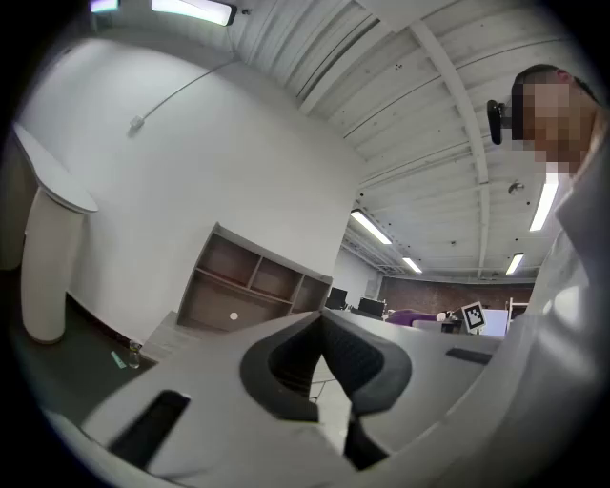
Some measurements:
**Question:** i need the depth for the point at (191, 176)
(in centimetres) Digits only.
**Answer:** 72.8

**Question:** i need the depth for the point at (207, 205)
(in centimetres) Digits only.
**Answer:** 79.0

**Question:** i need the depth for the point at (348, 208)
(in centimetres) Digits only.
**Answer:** 146.2

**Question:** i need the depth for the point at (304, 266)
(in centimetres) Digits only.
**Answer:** 114.6

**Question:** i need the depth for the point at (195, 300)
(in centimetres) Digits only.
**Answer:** 70.2

